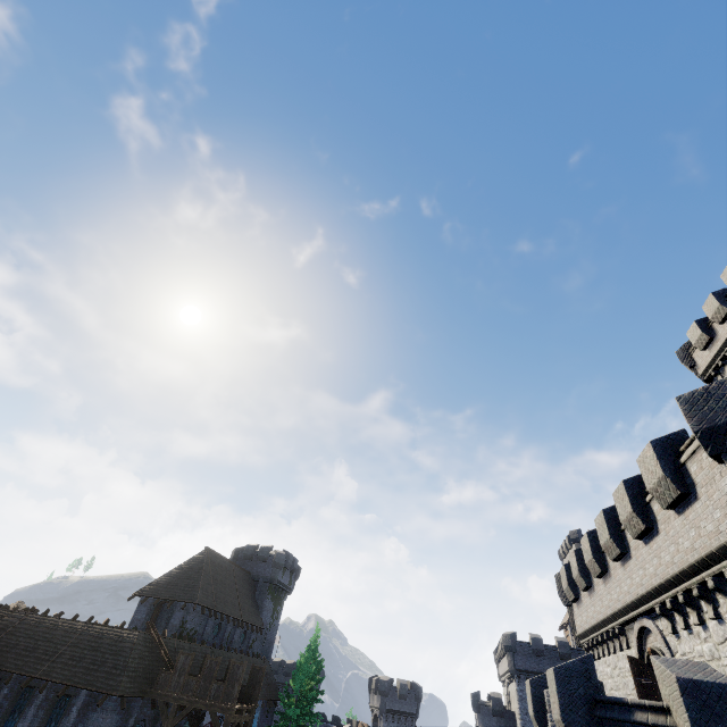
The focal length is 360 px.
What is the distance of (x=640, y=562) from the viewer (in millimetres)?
14211

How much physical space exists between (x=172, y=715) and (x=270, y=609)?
26.3 metres

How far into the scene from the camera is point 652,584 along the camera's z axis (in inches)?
525

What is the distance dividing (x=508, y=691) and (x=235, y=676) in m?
45.0

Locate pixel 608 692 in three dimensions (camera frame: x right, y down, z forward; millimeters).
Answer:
(12690, 17048, 18844)

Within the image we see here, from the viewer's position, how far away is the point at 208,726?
2402cm

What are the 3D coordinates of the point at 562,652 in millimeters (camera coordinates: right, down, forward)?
(24063, 34894, 43875)

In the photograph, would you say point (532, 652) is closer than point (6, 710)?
No

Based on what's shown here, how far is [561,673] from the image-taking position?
443 inches

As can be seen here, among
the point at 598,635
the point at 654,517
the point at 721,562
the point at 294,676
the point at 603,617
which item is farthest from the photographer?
the point at 294,676

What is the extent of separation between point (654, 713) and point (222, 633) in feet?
132

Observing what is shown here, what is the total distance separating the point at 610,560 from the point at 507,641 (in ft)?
129

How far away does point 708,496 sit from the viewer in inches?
401

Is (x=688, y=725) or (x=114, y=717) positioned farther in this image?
(x=114, y=717)

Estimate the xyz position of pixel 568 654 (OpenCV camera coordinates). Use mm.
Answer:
(24625, 34993, 43656)

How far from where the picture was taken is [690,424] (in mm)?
9883

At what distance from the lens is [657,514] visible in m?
12.9

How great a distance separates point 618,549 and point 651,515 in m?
3.16

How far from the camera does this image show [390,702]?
52844 mm

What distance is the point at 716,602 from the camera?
10.6 m

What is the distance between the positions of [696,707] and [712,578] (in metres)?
3.25

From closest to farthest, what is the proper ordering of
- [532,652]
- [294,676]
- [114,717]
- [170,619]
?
[114,717] < [170,619] < [294,676] < [532,652]

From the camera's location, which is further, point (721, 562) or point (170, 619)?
point (170, 619)
